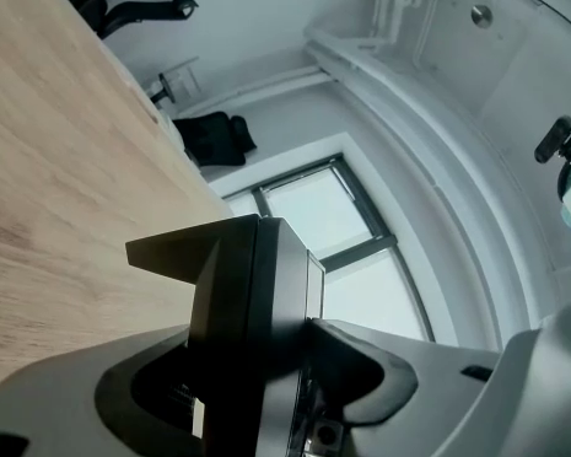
1. closer one? the telephone at x=256, y=322 / the point at x=339, y=173
[A] the point at x=339, y=173
[B] the telephone at x=256, y=322
B
2. what is distance of the point at x=376, y=74 to the camera
[A] 1.09 metres
[B] 3.49 metres
[C] 1.95 metres
[D] 6.24 metres
A
3. For this image, determine the depth of the point at x=124, y=262.
[A] 0.30 metres
[B] 0.15 metres
B
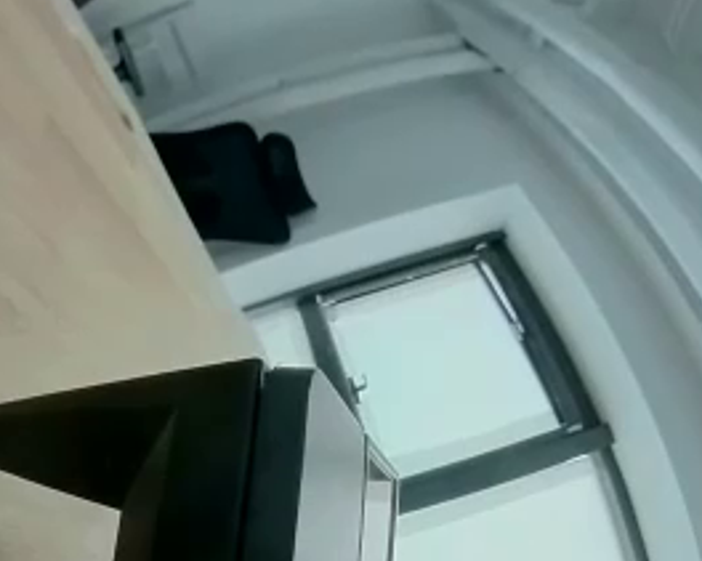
4. closer one? the point at x=503, y=554 / the point at x=222, y=333
[A] the point at x=503, y=554
[B] the point at x=222, y=333
B
5. what is distance of the point at x=376, y=386 to the camera
[A] 1.55 metres
[B] 2.24 metres
[C] 3.25 metres
A
6. For this image, determine the depth of the point at x=429, y=120.
[A] 1.91 metres
[B] 3.93 metres
[C] 0.93 metres
A
